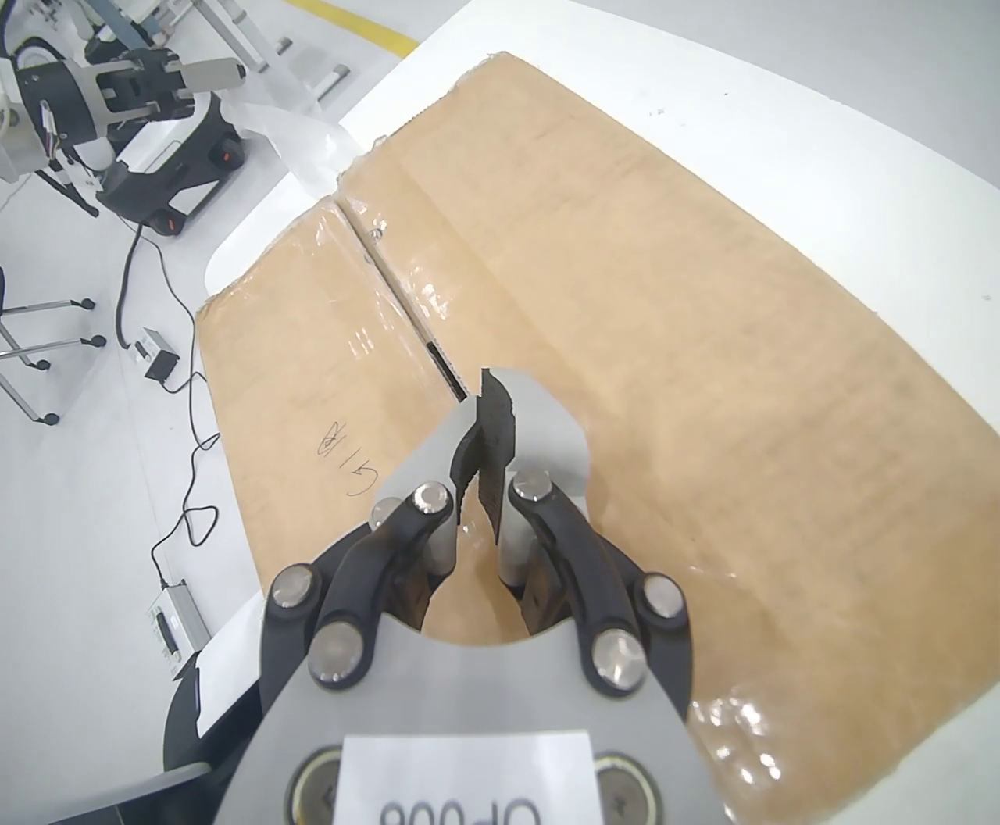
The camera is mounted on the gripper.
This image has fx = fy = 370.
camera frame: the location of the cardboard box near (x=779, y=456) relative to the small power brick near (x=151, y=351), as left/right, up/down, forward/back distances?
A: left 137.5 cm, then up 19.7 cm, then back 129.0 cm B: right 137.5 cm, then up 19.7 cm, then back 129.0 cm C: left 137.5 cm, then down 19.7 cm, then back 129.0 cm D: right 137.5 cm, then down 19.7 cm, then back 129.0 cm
D: right 137.5 cm, then down 19.7 cm, then back 129.0 cm
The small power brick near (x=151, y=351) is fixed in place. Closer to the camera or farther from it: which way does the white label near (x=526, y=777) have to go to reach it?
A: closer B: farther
B: farther
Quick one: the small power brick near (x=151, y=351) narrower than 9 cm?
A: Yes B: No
B: No
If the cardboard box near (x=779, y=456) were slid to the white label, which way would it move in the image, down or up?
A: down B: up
A: down
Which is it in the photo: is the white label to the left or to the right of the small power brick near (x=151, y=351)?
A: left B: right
B: right
